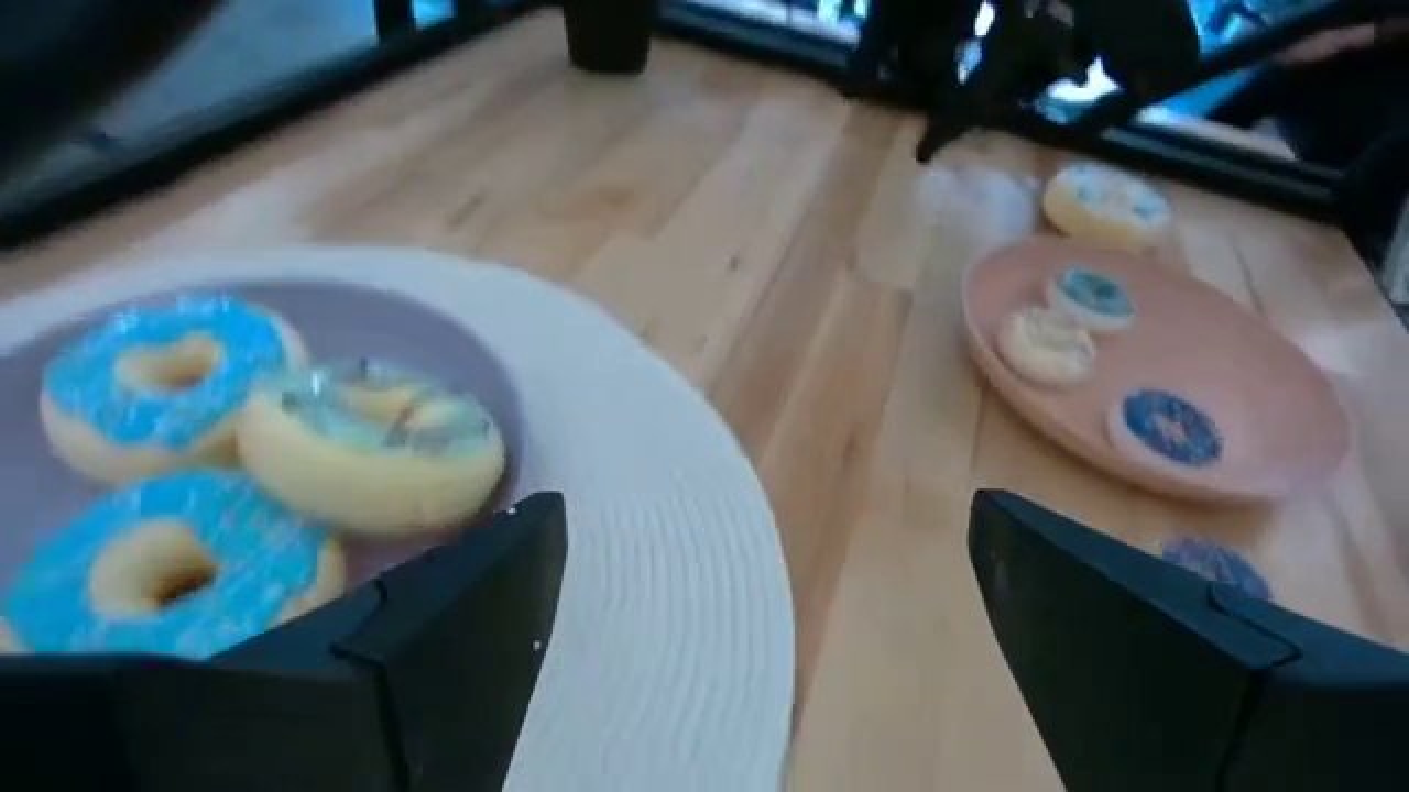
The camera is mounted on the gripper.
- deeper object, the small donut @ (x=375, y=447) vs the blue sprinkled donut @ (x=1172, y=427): the blue sprinkled donut
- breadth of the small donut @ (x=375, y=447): 80 mm
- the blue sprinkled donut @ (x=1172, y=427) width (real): 48 mm
